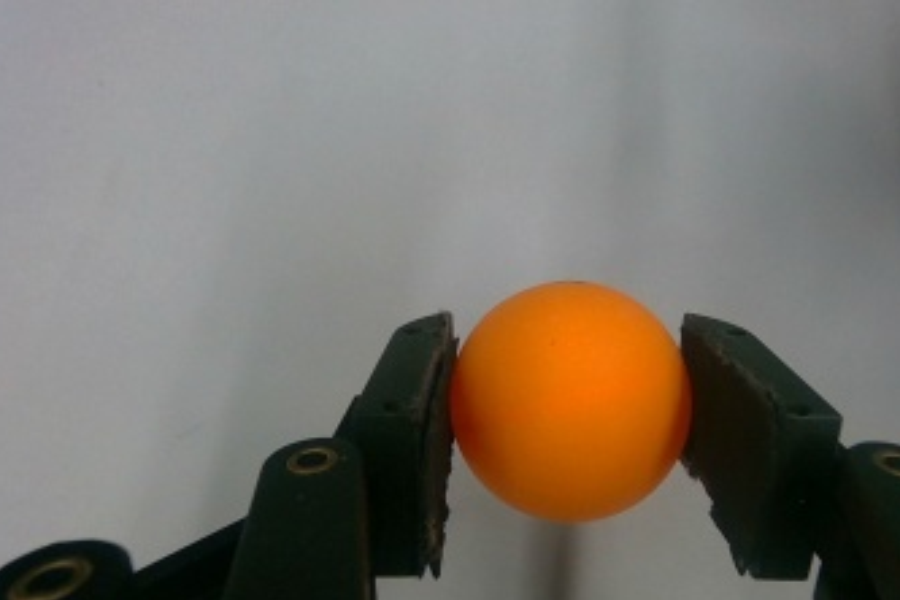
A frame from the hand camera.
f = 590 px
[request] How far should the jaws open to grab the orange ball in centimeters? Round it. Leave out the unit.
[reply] 3
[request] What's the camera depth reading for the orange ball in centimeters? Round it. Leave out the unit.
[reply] 7
